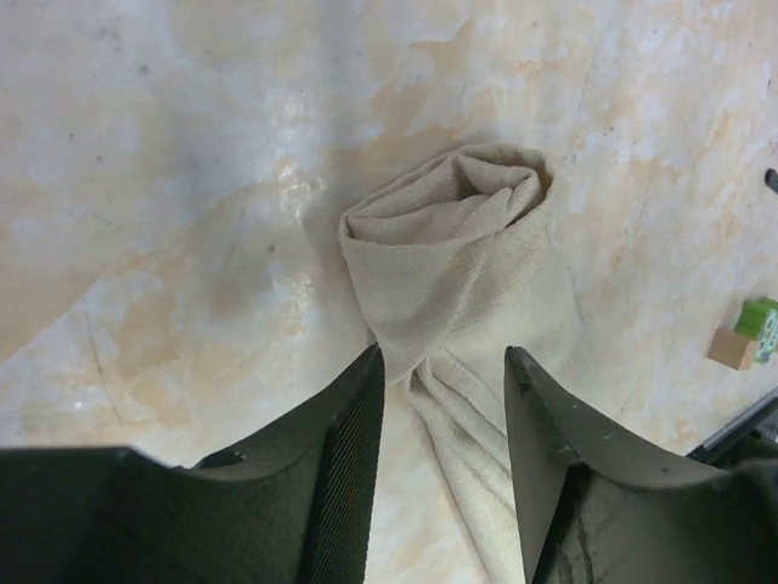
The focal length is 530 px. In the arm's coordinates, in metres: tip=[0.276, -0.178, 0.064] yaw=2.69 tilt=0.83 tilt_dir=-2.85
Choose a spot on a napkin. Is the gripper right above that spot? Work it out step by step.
Napkin: pixel (456, 268)
Where the gripper would land: (379, 322)
Offset right in the image ≈ 0.019 m
Offset up in the image ≈ 0.019 m
Image right, in the arm's axes = (cos(yaw), sin(yaw)) = (cos(2.69), sin(2.69)) = (-0.900, 0.436)
Image up, in the arm's axes = (-sin(yaw), cos(yaw)) = (-0.436, -0.900)
Move = offset right × image right + offset up × image up = 0.019 × (-0.900, 0.436) + 0.019 × (-0.436, -0.900) = (-0.025, -0.009) m
Goal = tip + move = (0.276, -0.178) + (-0.025, -0.009) = (0.251, -0.187) m
Length of the move = √((-0.025)² + (-0.009)²) = 0.027 m
Lined up (within 0.02 m)? 0.027 ≥ 0.02, so no
